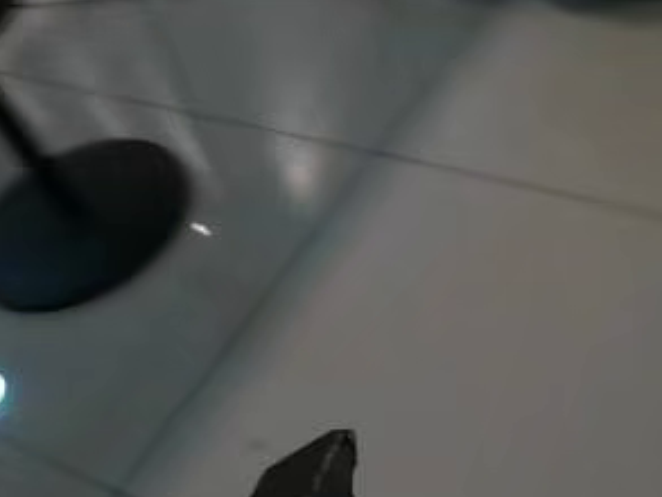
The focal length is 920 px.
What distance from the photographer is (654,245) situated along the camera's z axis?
100.0 centimetres

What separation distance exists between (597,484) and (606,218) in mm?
339

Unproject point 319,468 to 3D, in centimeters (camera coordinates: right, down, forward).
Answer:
(-0.1, 2.4, 9.9)

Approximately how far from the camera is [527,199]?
3.639ft

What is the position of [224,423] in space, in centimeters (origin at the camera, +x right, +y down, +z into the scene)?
(-11.3, 19.2, 102.9)

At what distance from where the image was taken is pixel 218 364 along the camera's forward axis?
1.093 metres

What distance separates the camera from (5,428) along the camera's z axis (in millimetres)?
1138

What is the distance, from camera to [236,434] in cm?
101.5

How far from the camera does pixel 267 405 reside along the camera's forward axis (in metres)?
1.027

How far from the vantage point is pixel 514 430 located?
0.906 m

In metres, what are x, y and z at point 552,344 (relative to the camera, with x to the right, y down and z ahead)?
(0.233, 0.100, 0.956)

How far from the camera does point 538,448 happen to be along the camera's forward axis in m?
0.885

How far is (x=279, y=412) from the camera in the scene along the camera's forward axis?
1017 mm
